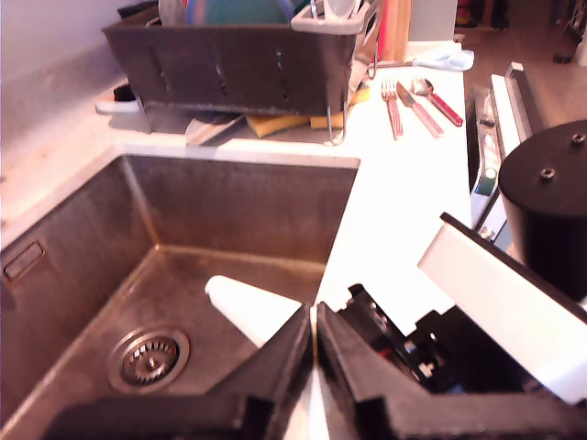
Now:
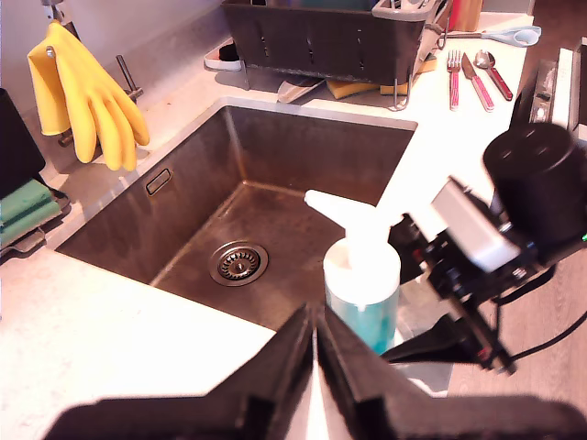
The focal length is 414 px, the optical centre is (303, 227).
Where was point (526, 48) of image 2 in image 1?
[462, 72]
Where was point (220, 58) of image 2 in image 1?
[115, 99]
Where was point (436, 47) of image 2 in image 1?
[366, 77]
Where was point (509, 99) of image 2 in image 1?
[459, 124]
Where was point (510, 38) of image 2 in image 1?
[443, 63]
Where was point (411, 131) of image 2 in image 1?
[354, 169]
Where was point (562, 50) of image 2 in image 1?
[493, 76]
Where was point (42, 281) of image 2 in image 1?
out of view
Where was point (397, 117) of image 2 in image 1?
[335, 154]
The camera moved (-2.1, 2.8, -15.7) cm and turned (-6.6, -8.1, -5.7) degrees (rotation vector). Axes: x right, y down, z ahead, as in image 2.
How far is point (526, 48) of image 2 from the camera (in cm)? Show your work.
Same point in image 1: (462, 72)
Lens distortion: small
With the camera's turn undone = (462, 72) rotated by (6.6, 8.1, 5.7) degrees = (564, 23)
Shift in x = 564 − 526 = 38 px
Pixels from centre = 564 − 303 = 261 px
Depth = (focal length × move right − pixels from centre × move ahead) / shift = (414 × (-2.1) − 261 × (-15.7)) / 38 = (-869.4 − (-4097.7)) / 38 = 3228.3 / 38 = 85.0 cm
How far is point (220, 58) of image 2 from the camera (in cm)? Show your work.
Same point in image 1: (115, 99)
Lens distortion: small
With the camera's turn undone = (115, 99) rotated by (6.6, 8.1, 5.7) degrees = (191, 37)
Shift in x = 191 − 220 = -29 px
Pixels from centre = 191 − 303 = -112 px
Depth = (focal length × move right − pixels from centre × move ahead) / shift = (414 × (-2.1) − (-112) × (-15.7)) / (-29) = (-869.4 − 1758.4) / (-29) = -2627.8 / (-29) = 90.6 cm
